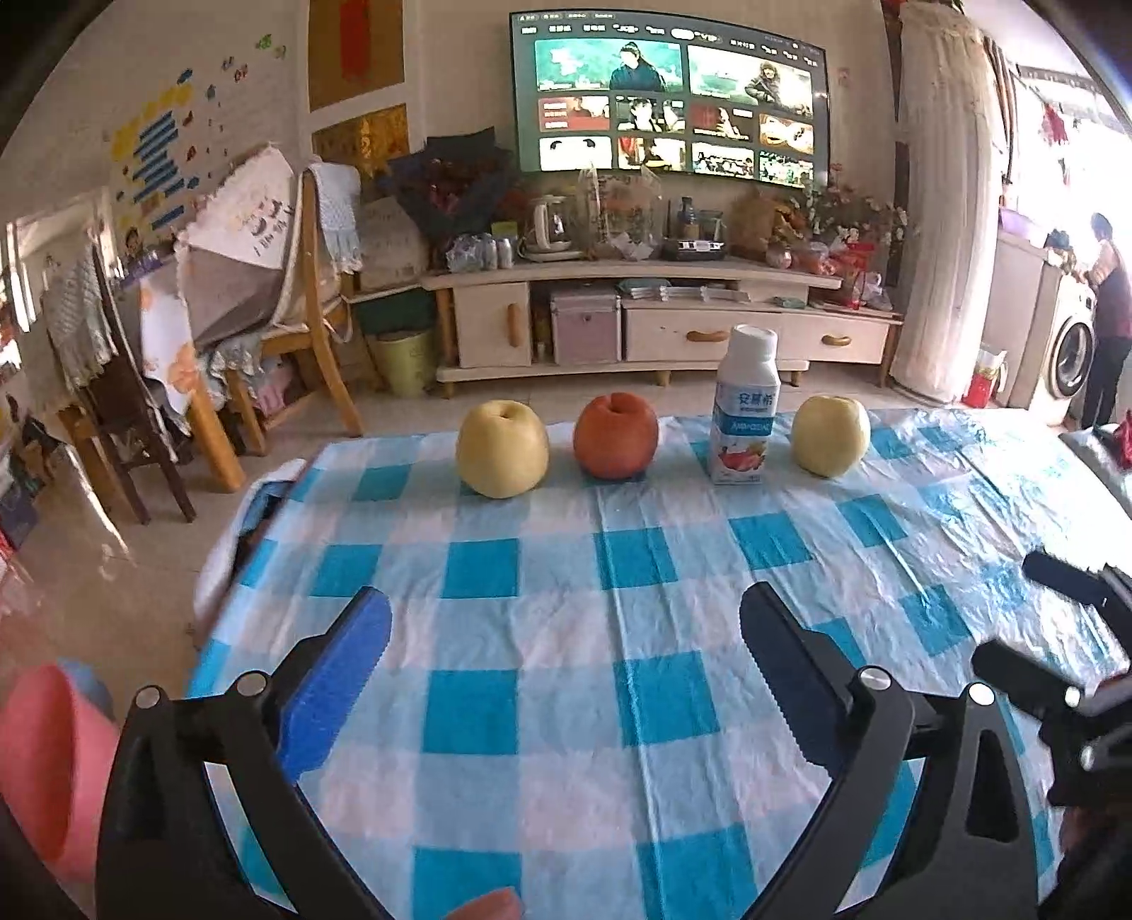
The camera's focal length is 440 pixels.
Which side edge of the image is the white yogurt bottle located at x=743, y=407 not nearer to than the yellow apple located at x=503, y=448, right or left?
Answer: left
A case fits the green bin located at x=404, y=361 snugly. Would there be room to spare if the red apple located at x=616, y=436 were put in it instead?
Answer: yes
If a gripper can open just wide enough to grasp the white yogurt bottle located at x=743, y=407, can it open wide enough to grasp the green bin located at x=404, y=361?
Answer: no
